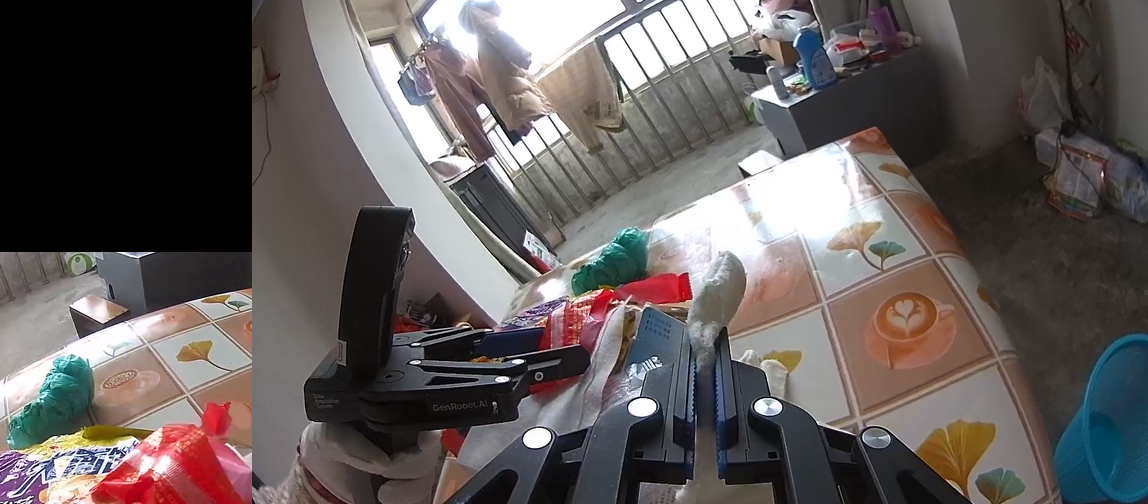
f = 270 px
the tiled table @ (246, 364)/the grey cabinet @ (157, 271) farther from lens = The grey cabinet
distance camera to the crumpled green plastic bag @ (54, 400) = 253 millimetres
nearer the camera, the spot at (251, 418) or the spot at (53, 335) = The spot at (251, 418)
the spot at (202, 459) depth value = 109 millimetres
